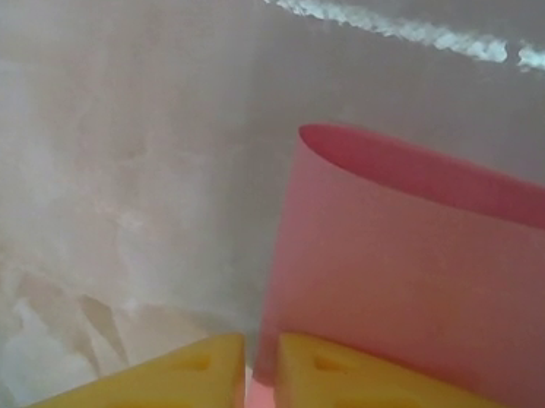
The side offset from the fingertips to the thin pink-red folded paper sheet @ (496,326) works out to 30 mm to the right.
